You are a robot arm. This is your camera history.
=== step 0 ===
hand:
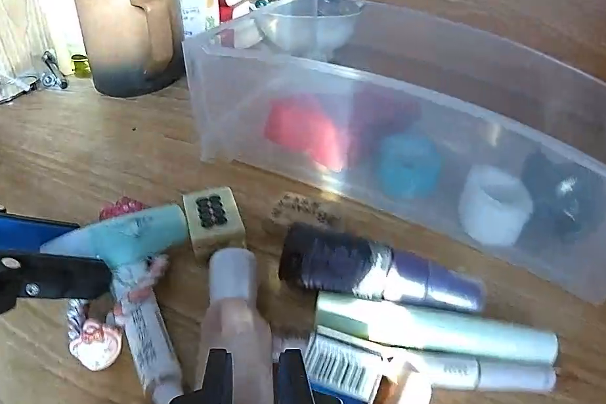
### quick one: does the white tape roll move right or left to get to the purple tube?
left

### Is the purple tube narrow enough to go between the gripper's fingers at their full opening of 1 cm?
no

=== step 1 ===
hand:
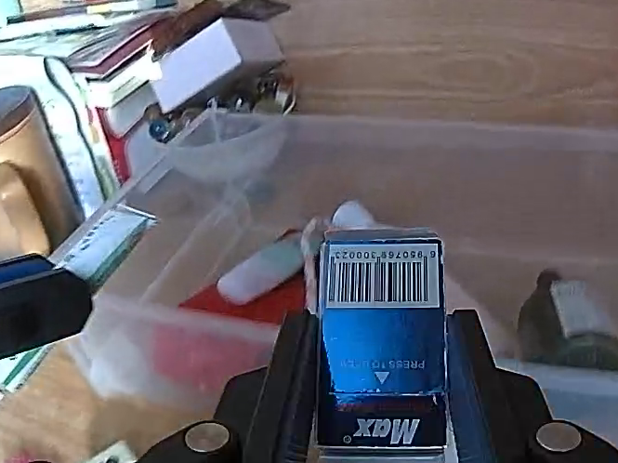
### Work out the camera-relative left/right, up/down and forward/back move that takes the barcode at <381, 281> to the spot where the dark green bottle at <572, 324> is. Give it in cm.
7.1 right, 3.1 down, 8.0 forward

